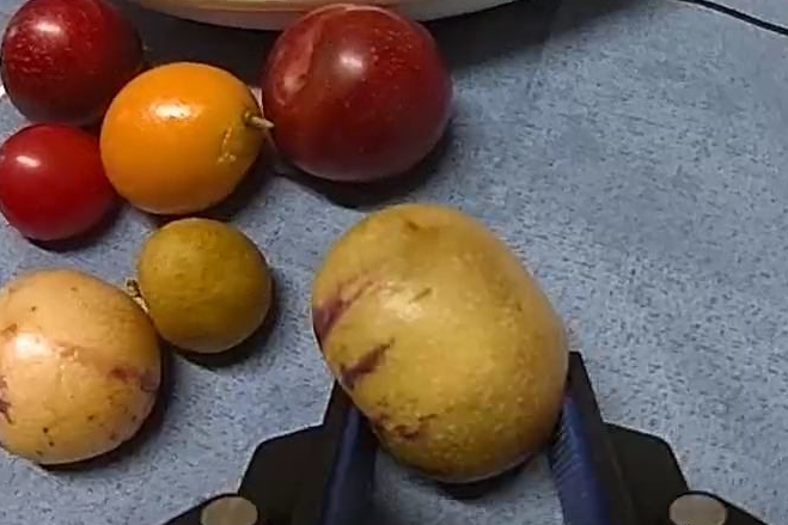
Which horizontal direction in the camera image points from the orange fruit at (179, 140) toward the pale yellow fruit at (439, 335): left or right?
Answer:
Right.
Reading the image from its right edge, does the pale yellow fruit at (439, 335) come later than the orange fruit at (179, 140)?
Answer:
No.
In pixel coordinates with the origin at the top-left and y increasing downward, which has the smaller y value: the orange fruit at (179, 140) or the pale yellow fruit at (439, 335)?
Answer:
The orange fruit.
